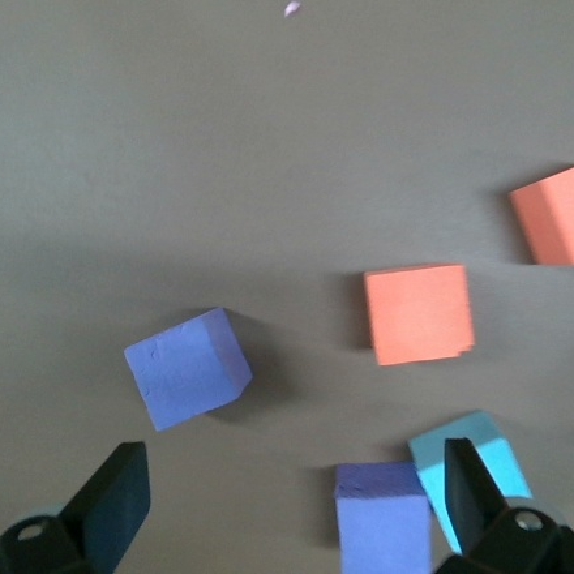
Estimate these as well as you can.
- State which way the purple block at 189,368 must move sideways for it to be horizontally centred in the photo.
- Right
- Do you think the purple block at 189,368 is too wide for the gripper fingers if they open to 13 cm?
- No
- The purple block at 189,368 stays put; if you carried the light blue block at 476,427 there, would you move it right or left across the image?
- Left
